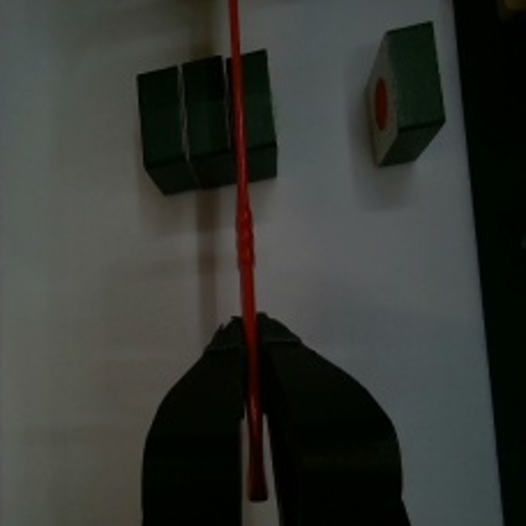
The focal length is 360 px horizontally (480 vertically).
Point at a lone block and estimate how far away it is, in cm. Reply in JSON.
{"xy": [404, 93], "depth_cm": 16.2}
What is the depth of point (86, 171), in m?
0.214
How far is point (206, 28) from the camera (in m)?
0.211
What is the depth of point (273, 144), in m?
0.169
